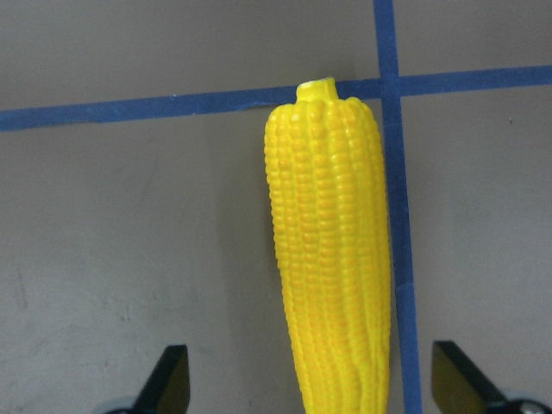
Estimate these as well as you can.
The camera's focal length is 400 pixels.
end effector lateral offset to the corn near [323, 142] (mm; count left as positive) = -5
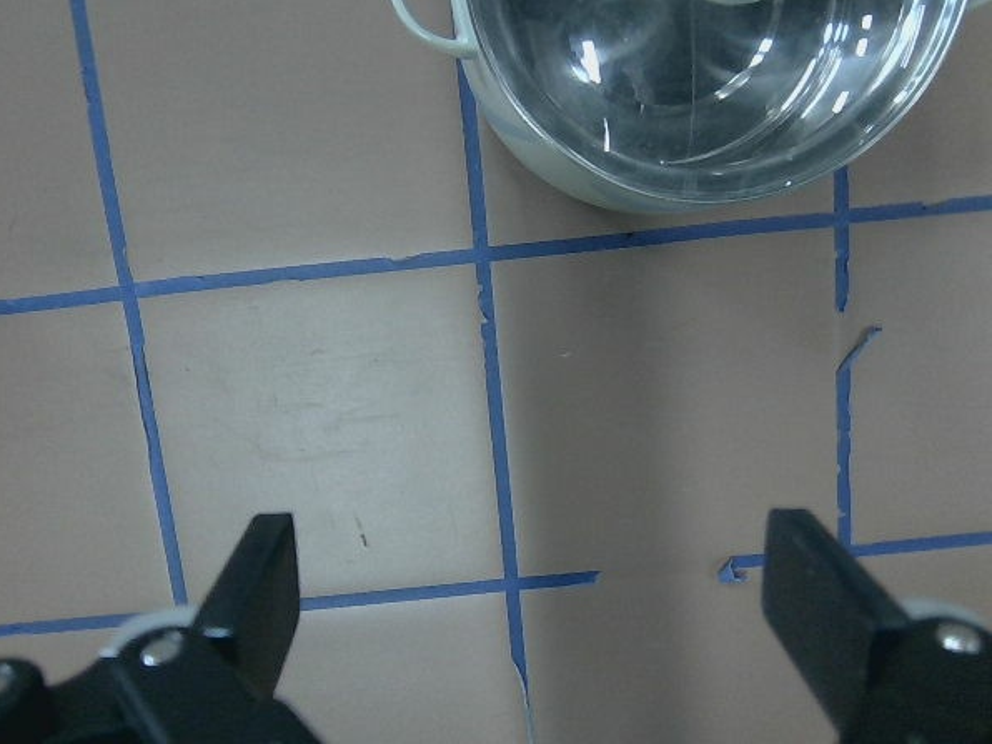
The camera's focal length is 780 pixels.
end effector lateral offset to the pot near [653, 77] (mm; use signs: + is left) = -86
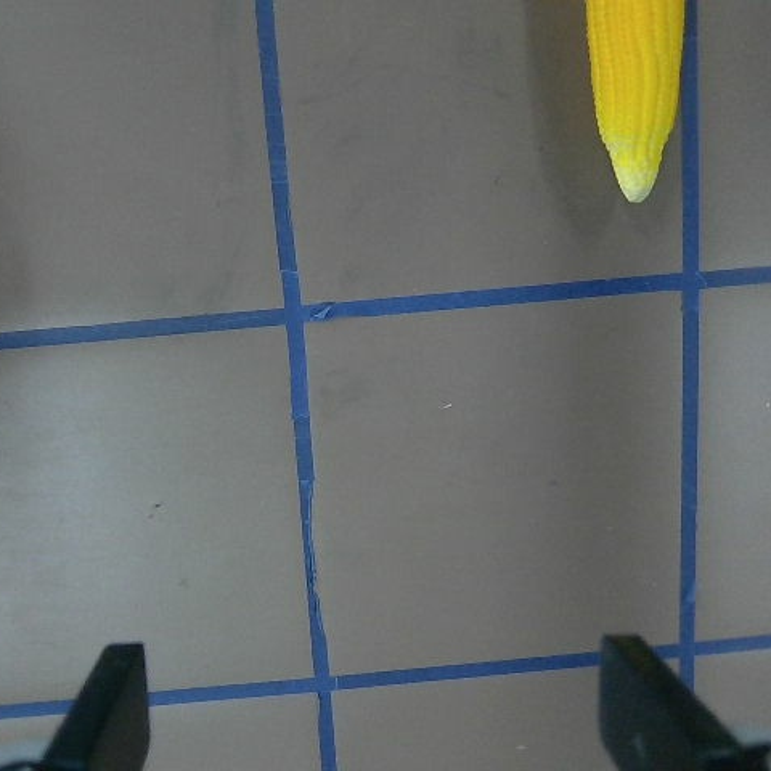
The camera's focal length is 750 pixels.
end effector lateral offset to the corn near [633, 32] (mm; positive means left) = -150
